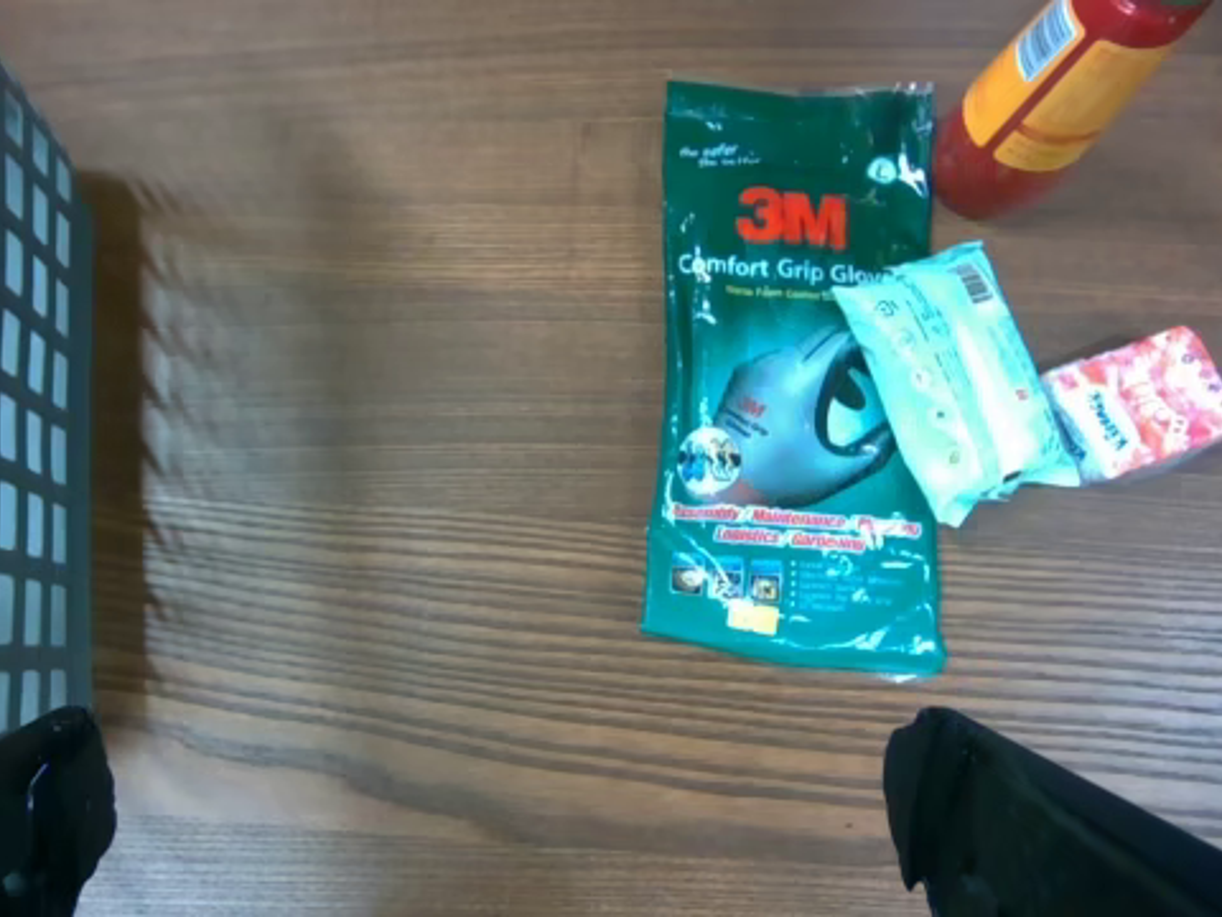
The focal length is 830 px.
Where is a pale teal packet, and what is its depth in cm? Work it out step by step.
Pixel: (930, 319)
Edge pixels: (906, 265), (1005, 497)
Size in the image = √((1005 − 906)² + (497 − 265)²) = 252 px
Actual size ≈ 11.6 cm
Depth = focal length × actual size / size in the image = 830 × 11.6 / 252 = 38.2 cm
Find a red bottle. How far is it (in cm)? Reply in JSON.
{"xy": [1055, 87], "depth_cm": 33.7}
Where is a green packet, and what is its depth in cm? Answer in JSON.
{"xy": [795, 538], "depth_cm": 37.9}
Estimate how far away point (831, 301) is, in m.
0.404
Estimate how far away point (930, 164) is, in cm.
42.4
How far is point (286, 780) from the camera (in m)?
0.388
